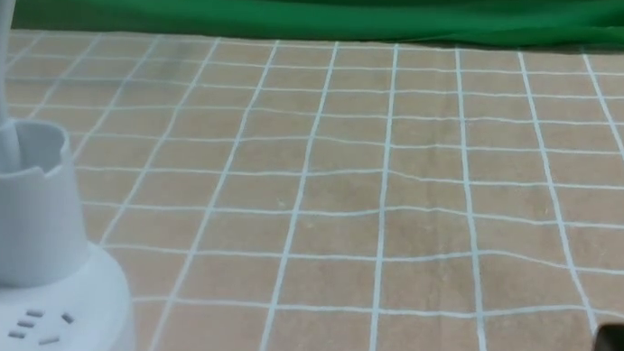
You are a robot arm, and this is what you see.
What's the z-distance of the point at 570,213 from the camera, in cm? 44.9 cm
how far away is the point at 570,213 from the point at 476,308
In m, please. 0.102 m
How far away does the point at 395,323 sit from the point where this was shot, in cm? 37.7 cm
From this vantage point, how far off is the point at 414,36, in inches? 26.0 in
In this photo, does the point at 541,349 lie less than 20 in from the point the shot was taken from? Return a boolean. True
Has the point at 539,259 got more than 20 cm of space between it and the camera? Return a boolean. True
